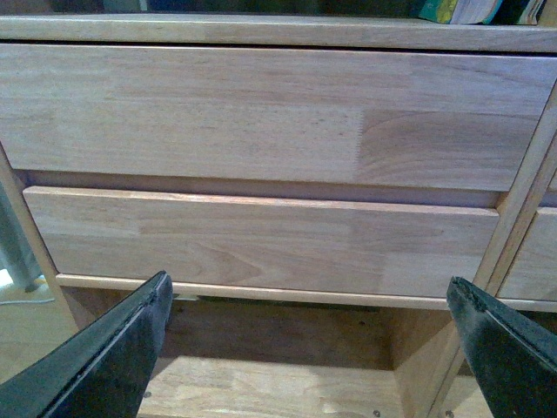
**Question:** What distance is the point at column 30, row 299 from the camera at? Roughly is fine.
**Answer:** 100 cm

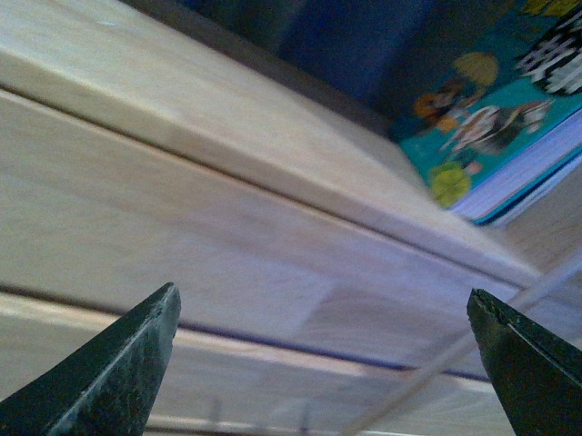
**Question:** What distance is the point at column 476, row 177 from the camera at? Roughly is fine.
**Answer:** 29 cm

